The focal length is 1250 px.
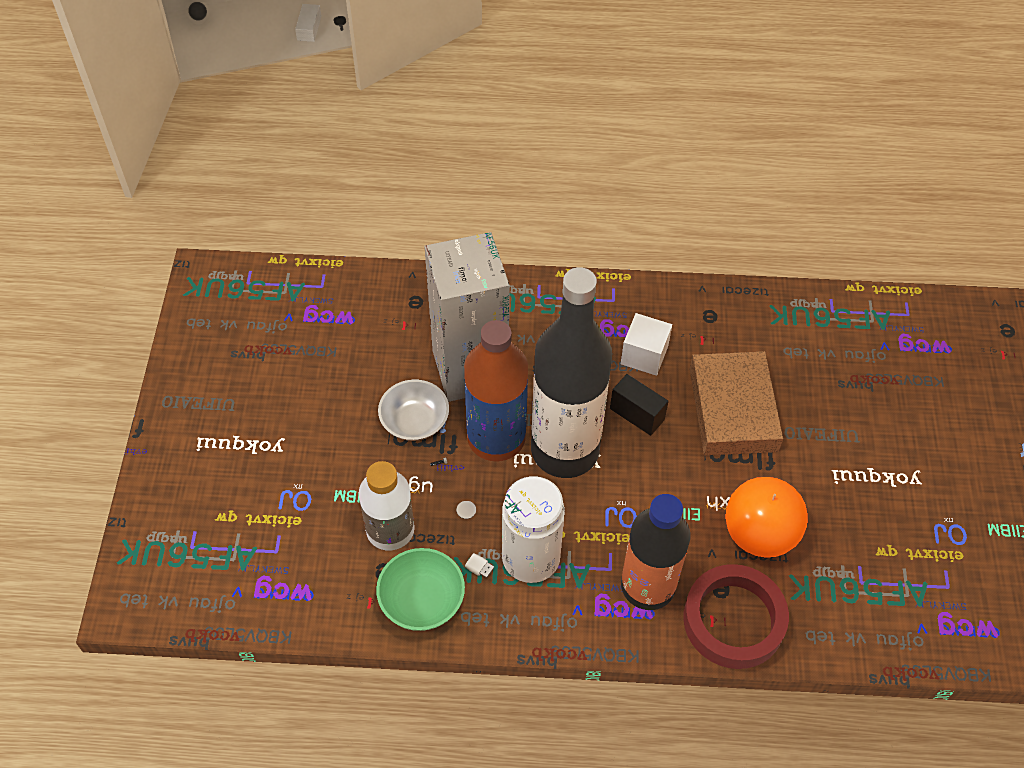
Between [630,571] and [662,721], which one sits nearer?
[630,571]

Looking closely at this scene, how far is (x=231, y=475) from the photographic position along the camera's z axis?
4.477 ft

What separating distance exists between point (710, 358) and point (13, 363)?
4.701 feet

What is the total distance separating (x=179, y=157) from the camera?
2573 mm

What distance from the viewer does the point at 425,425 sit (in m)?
1.397

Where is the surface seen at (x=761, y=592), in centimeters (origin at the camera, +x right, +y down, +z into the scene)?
(25.5, 21.3, 128.0)

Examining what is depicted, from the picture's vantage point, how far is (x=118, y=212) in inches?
98.08

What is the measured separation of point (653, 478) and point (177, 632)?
523mm

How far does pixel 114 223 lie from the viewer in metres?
2.476

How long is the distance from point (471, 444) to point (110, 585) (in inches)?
15.91

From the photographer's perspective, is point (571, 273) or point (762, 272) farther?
point (762, 272)

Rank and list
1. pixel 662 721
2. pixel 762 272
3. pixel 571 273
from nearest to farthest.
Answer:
pixel 571 273 < pixel 662 721 < pixel 762 272

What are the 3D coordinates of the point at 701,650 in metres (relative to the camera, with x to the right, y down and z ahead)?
(0.189, 0.266, 1.251)

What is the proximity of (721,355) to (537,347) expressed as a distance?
0.941ft

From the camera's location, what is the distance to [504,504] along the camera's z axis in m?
1.224

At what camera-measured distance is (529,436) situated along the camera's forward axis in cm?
139.5

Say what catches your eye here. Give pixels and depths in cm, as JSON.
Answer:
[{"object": "bottle", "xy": [386, 507], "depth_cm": 124.5}]

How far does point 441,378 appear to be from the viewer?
142.4cm
